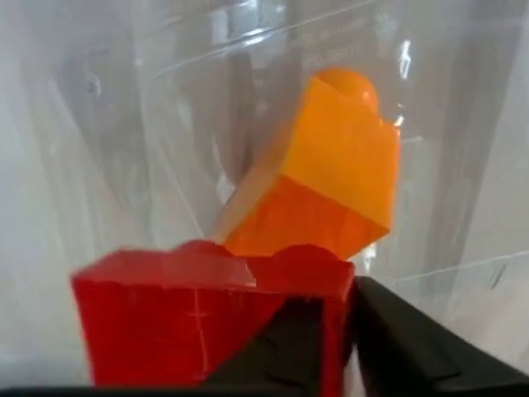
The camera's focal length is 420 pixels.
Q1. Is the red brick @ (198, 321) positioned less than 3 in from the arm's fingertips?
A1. yes

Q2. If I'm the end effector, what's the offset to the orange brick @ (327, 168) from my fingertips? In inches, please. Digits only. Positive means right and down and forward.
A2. (-0.2, -1.3, 0.1)

